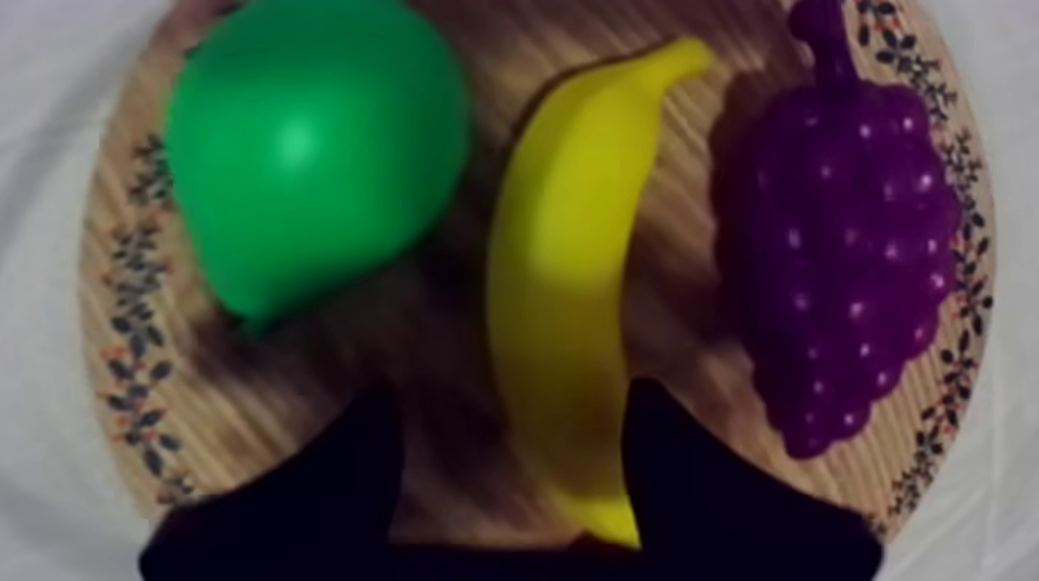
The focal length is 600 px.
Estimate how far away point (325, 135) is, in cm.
9.6
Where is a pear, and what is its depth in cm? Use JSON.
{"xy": [309, 147], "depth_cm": 9.6}
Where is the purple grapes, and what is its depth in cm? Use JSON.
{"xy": [848, 232], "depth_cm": 12.5}
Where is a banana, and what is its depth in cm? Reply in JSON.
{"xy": [565, 295], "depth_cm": 13.1}
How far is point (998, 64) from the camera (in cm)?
16.9
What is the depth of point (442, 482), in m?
0.173
